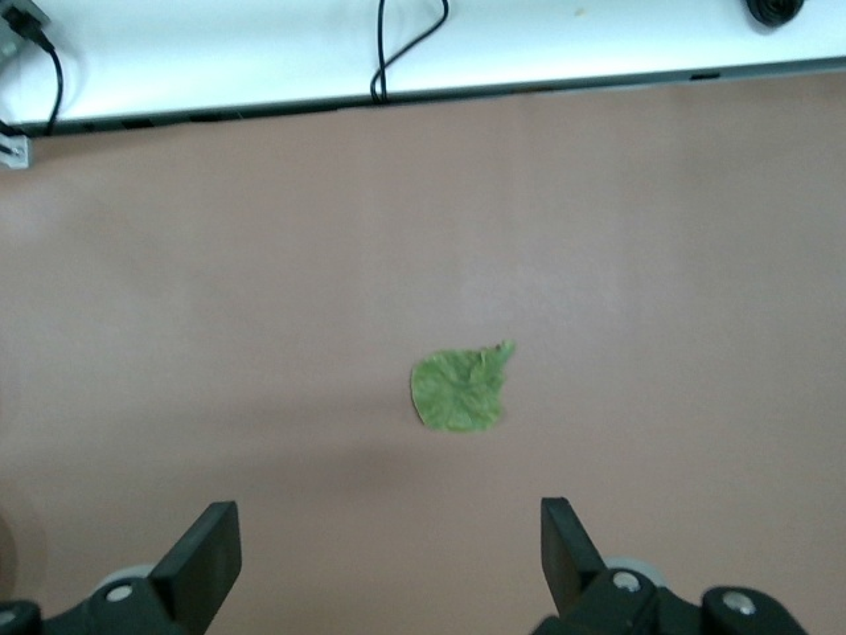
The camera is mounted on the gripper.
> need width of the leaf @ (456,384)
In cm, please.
11.1 cm
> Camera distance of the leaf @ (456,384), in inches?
25.0 in
